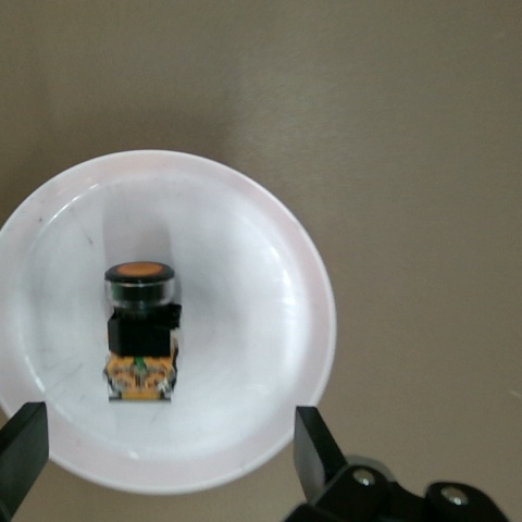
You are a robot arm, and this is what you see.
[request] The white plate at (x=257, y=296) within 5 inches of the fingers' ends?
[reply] yes
